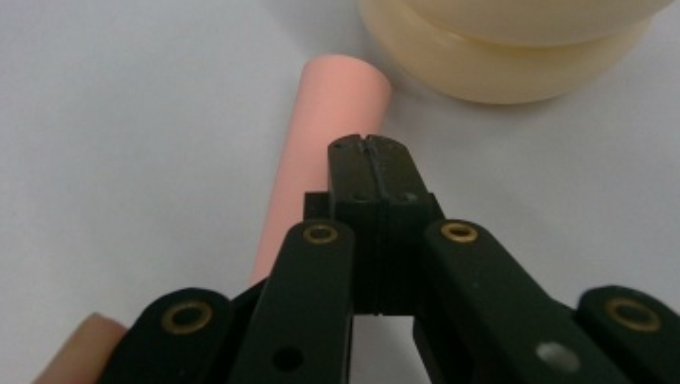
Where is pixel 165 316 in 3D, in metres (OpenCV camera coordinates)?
(-0.026, 0.018, 0.060)

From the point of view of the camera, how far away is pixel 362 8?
14.8cm

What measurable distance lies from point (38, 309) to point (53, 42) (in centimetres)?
11.1

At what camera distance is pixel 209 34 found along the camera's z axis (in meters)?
0.168

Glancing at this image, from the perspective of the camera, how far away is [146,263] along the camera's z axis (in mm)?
143

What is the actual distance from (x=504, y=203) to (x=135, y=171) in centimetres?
13.4

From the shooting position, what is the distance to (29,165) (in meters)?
0.157

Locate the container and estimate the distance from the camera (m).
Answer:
[519,38], 0.110 m

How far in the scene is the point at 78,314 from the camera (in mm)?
140

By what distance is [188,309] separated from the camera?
2.46 inches

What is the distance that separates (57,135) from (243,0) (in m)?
0.093

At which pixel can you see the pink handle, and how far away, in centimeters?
(336, 110), 12.3 centimeters

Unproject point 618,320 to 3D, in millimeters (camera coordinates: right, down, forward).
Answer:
(39, 18, 58)

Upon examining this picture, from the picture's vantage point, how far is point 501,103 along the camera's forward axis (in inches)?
5.61

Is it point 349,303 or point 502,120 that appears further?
point 502,120

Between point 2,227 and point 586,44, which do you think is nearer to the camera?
point 586,44

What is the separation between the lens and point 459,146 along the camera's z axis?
0.483ft

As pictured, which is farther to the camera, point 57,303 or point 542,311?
point 57,303

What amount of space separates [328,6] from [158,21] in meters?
0.073
